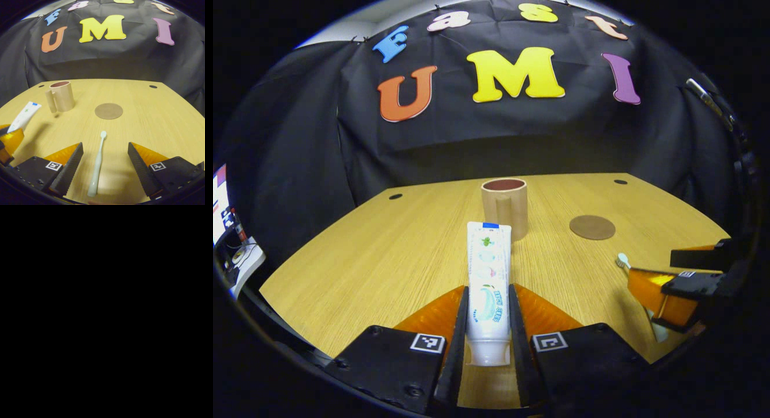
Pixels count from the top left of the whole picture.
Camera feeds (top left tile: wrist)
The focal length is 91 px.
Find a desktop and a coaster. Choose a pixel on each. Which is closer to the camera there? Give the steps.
Desktop: at (165, 119), depth: about 25.9 cm
Coaster: at (108, 111), depth: about 31.4 cm
Compare the depths: 25.9 < 31.4
Answer: desktop
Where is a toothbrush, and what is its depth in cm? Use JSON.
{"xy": [98, 163], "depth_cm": 14.4}
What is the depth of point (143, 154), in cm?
10.2
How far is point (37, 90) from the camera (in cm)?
56.2
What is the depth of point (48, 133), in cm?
21.6
